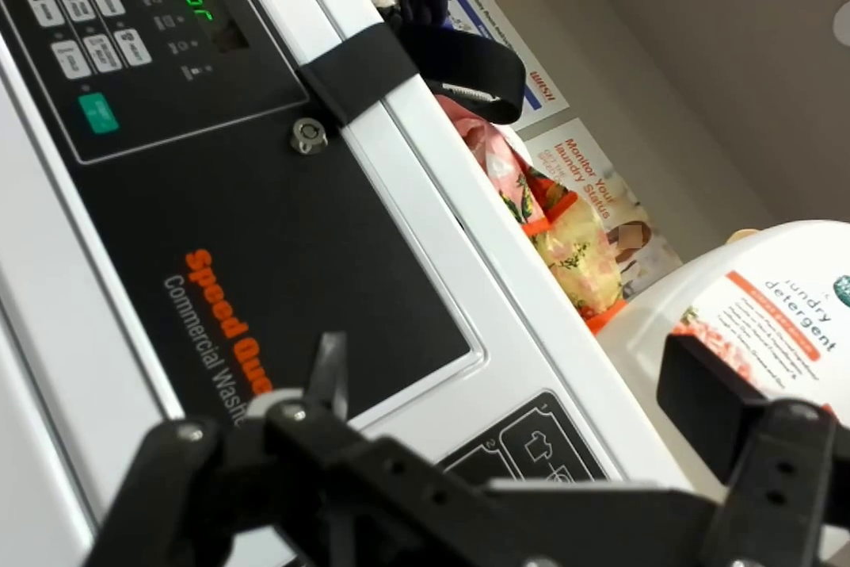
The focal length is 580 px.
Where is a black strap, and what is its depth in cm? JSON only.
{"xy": [354, 74], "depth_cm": 33.7}
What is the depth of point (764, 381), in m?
0.329
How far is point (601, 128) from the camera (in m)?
1.589
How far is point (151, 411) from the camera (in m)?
0.244
